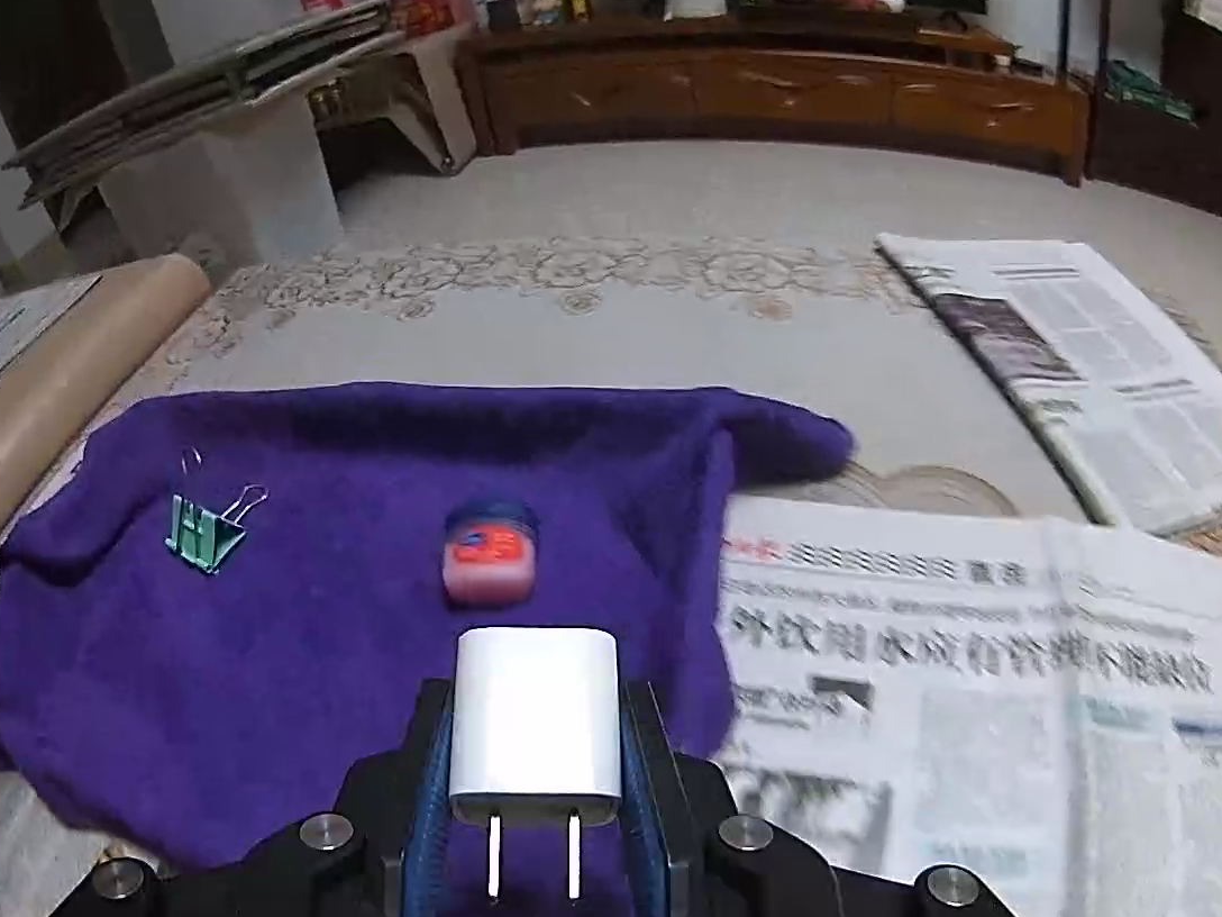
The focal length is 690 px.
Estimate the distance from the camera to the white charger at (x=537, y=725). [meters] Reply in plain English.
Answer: Depth: 0.101 m.
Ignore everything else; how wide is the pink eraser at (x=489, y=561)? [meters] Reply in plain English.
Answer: About 0.034 m across.
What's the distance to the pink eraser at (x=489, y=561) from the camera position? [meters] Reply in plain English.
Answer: It's roughly 0.245 m from the lens.
